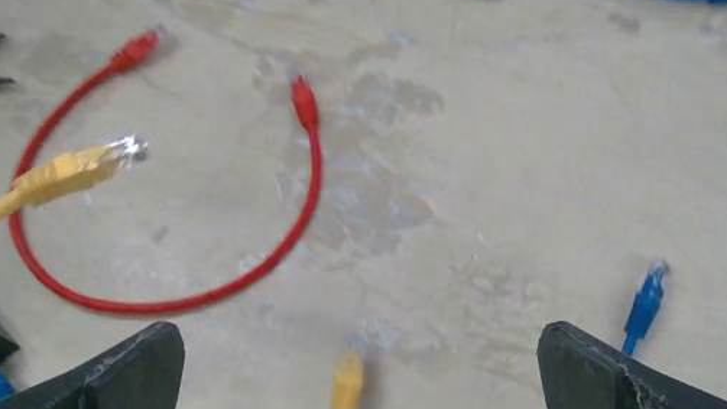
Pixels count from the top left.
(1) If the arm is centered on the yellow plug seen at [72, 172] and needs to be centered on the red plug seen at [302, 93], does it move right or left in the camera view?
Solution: right
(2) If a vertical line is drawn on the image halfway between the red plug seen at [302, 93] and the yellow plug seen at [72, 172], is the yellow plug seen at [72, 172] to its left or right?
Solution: left
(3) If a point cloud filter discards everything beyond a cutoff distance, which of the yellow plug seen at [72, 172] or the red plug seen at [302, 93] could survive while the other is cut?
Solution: the yellow plug
